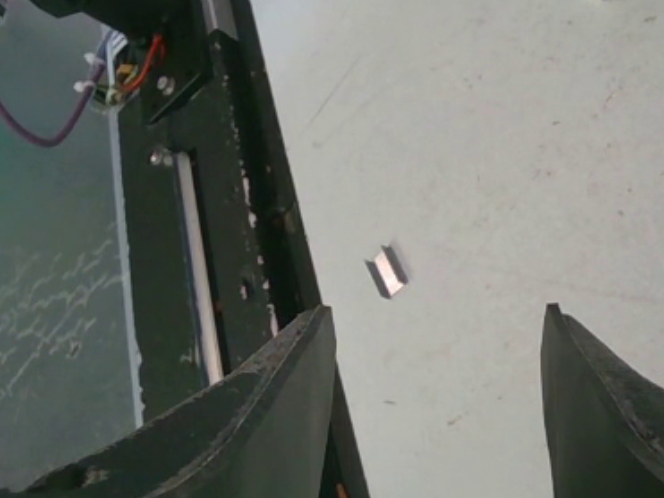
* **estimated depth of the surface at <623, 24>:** 341 millimeters
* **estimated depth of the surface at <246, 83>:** 553 millimeters
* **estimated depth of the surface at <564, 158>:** 344 millimeters
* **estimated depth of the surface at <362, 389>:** 390 millimeters
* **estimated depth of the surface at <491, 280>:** 353 millimeters
